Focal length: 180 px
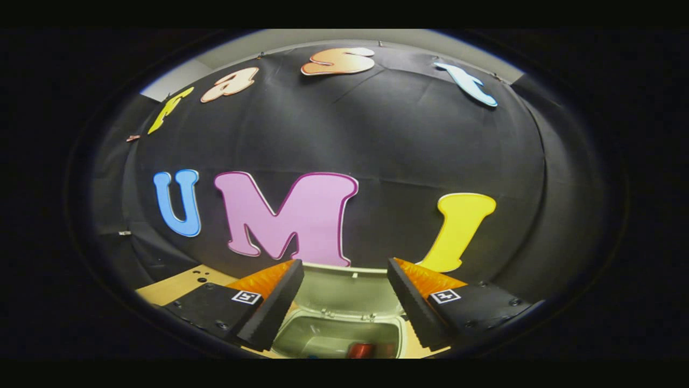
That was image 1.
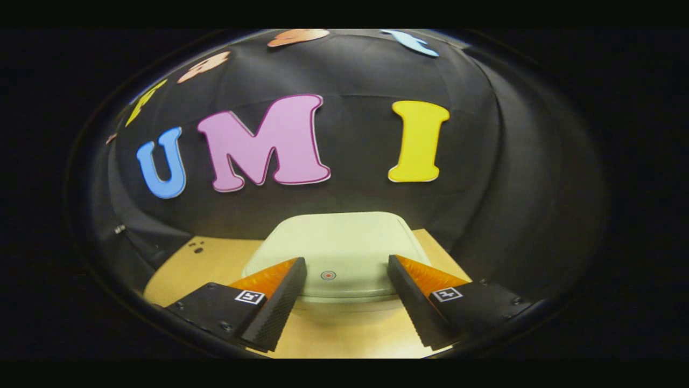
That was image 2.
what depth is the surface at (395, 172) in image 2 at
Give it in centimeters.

approx. 46.8 centimetres

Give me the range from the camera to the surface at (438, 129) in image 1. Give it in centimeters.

approx. 29.5 centimetres

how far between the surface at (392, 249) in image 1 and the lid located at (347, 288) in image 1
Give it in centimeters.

approx. 19.6 centimetres

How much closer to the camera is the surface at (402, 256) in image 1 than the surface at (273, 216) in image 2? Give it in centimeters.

16.4 centimetres

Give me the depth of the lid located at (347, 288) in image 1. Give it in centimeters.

approx. 21.0 centimetres

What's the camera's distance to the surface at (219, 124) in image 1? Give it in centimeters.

approx. 32.9 centimetres

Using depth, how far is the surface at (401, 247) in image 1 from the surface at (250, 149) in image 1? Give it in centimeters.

approx. 44.2 centimetres

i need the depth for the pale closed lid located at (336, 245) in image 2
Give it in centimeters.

approx. 21.3 centimetres

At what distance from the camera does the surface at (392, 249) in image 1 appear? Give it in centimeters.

approx. 37.3 centimetres

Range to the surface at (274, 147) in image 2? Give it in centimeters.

approx. 39.5 centimetres

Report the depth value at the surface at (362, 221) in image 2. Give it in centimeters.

approx. 28.0 centimetres

